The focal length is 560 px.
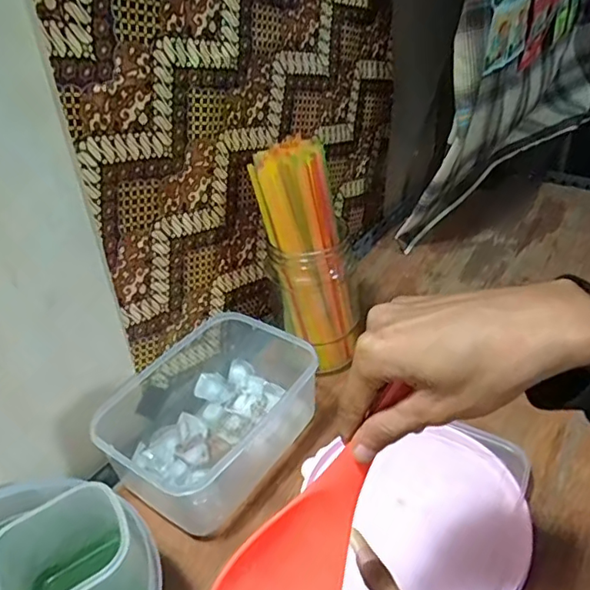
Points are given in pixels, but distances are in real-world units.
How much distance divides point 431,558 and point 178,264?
34.3 centimetres

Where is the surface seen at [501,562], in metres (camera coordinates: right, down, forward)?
(0.164, 0.213, 0.446)

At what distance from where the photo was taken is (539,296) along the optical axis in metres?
0.26

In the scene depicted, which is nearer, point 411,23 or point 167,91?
point 167,91

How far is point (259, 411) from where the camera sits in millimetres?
569

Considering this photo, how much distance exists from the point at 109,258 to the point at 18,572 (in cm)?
24.2

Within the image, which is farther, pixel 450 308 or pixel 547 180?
pixel 547 180

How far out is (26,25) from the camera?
362 millimetres

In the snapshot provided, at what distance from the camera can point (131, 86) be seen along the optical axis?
1.447 ft

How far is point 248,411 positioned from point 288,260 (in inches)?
6.47

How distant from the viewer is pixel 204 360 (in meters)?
0.62

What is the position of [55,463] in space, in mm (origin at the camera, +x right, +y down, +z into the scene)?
(-206, 145, 482)

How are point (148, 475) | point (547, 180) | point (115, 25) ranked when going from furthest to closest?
point (547, 180)
point (148, 475)
point (115, 25)

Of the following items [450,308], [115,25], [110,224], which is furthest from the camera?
[110,224]

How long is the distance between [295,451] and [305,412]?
46mm

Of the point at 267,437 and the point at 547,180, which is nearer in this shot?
the point at 267,437

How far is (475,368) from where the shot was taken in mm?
252

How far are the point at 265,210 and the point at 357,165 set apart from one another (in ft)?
0.83

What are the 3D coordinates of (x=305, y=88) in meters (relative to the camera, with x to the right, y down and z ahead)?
(0.011, -0.226, 0.615)

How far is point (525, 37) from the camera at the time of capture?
75.4cm

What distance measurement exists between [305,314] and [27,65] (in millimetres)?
338

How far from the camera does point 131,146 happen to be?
46.0 centimetres

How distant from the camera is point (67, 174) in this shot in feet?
1.38
